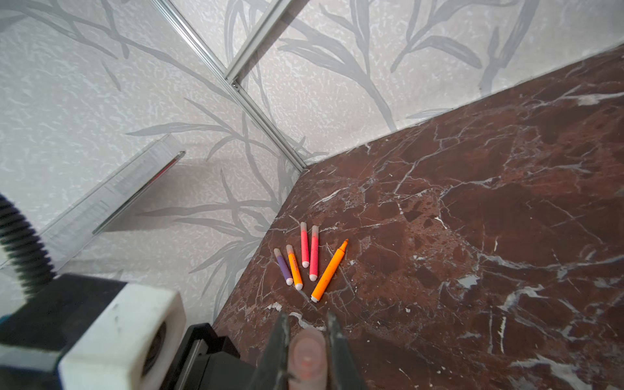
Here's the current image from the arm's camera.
<question>Is it more than 10 inches from the camera to the spot at pixel (265, 281)? Answer yes or no.</question>
<answer>yes</answer>
<question>Is it more than 6 inches from the camera to the spot at pixel (88, 343)? Answer yes or no.</question>
<answer>no</answer>
<question>Is it more than 2 inches from the camera to the spot at pixel (46, 263)? Answer yes or no.</question>
<answer>yes</answer>
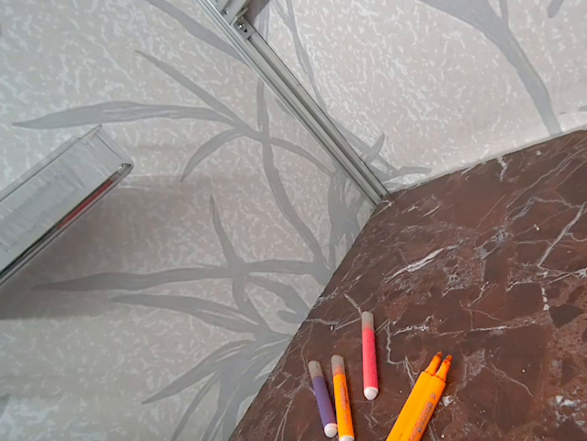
<question>Is it more than 12 inches from the camera to the spot at pixel (102, 115)? Answer yes or no.</question>
<answer>yes</answer>
<question>Is it more than 70 inches from the camera to the spot at pixel (179, 178)? Answer yes or no.</question>
<answer>no</answer>
<question>Is it more than 50 inches from the camera to the spot at pixel (298, 199)? Answer yes or no.</question>
<answer>no</answer>
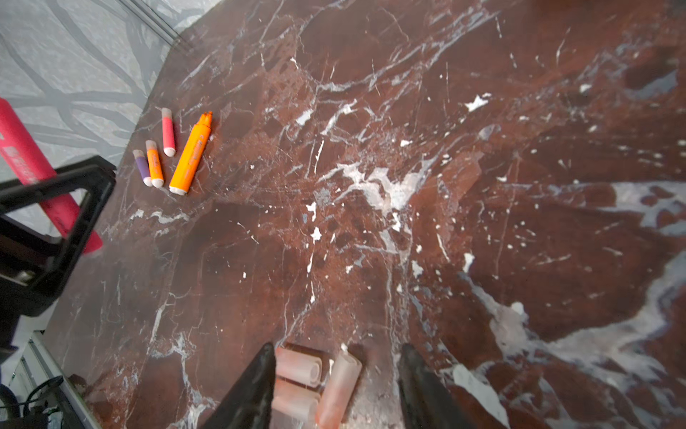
<question>Is it more than 2 inches from the camera to the spot at pixel (586, 321)? Answer yes or no.</question>
<answer>yes</answer>
<question>Is it more than 4 inches from the camera to the spot at pixel (212, 339)? Answer yes or no.</question>
<answer>yes</answer>
<question>Is it more than 8 inches from the camera to the spot at pixel (438, 232)? Answer yes or no.</question>
<answer>no</answer>
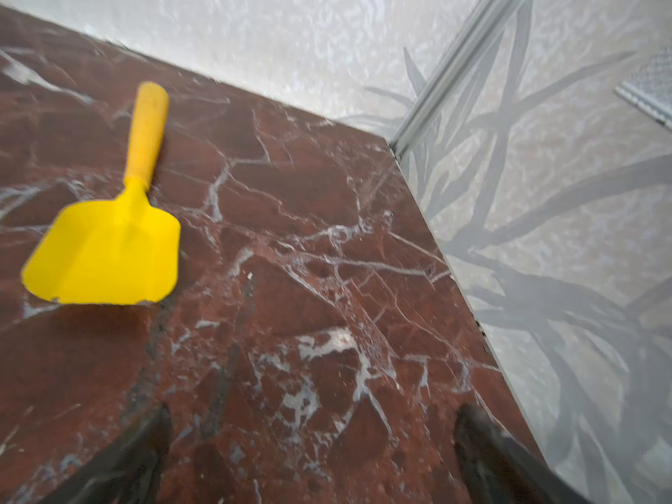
<question>Is it more than 12 inches from the camera to the spot at pixel (393, 138)? Answer yes or no.</question>
<answer>yes</answer>
<question>Is it more than 3 inches from the camera to the spot at pixel (94, 237)? Answer yes or no.</question>
<answer>yes</answer>
<question>Is it more than 40 inches from the camera to the spot at pixel (352, 64)? Answer yes or no.</question>
<answer>no</answer>
